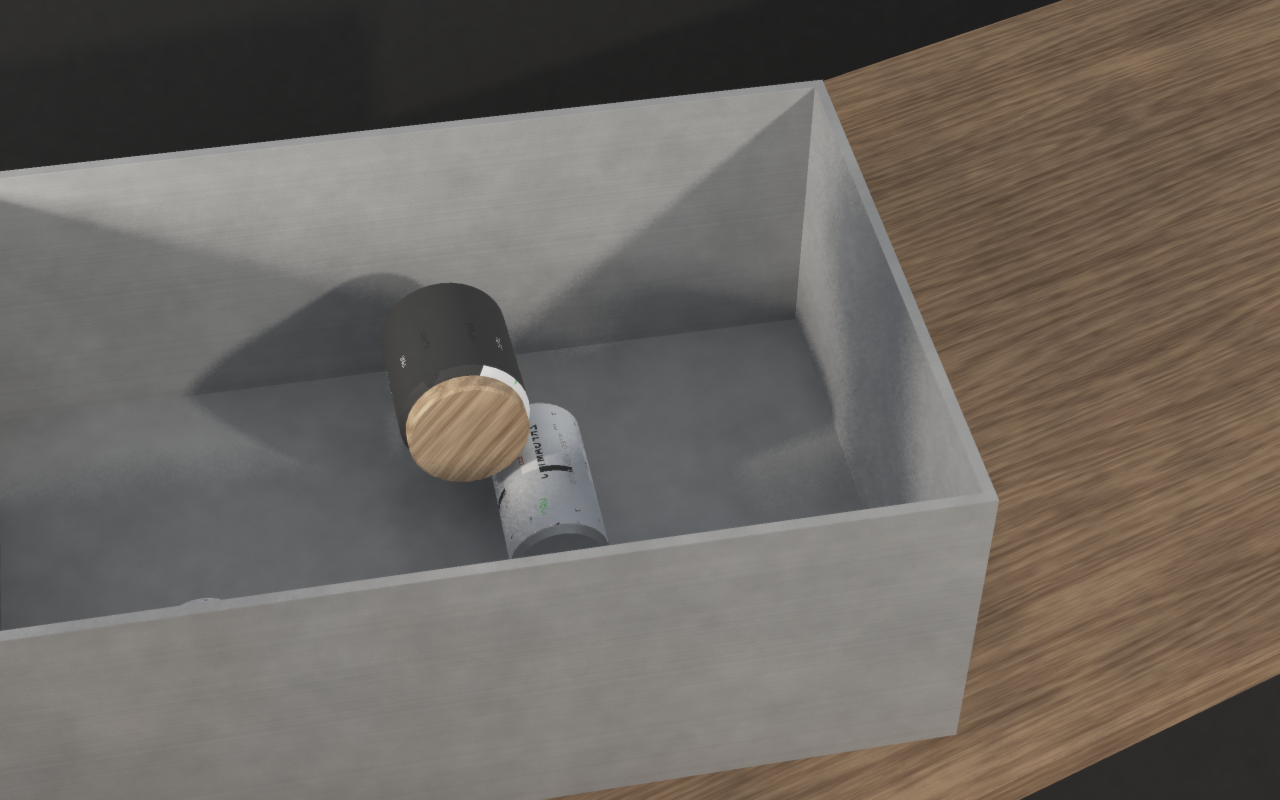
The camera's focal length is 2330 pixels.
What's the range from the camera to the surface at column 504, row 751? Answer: 1.40 m or so.
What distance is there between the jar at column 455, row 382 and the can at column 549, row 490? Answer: About 0.10 m.
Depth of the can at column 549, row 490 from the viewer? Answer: Somewhere near 1.54 m.
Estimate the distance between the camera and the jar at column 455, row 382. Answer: 1.51 m or so.
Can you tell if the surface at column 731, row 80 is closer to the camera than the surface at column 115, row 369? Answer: nope
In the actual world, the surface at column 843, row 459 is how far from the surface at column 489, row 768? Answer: The distance is about 0.38 m.
